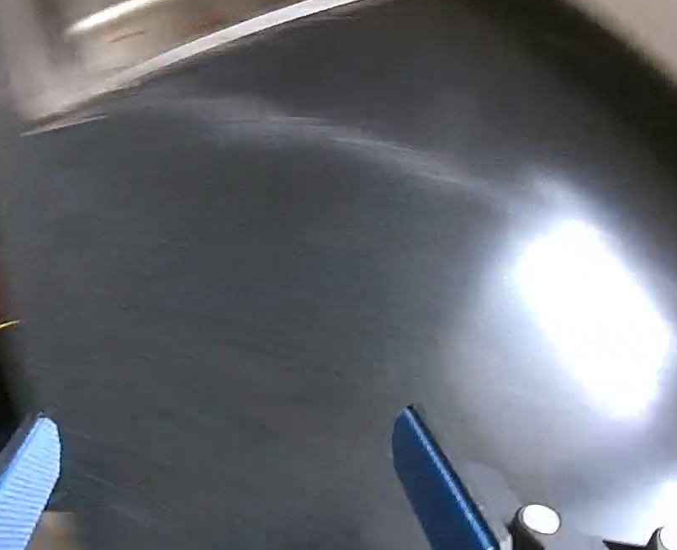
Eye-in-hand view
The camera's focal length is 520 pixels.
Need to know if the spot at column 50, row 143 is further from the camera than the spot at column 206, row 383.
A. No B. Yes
B
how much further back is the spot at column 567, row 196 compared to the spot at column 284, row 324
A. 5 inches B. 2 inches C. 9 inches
B
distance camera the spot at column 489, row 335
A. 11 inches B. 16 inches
A
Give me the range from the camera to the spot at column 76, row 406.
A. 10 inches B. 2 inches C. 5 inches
A
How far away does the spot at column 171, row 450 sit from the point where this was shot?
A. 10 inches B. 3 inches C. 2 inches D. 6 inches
A
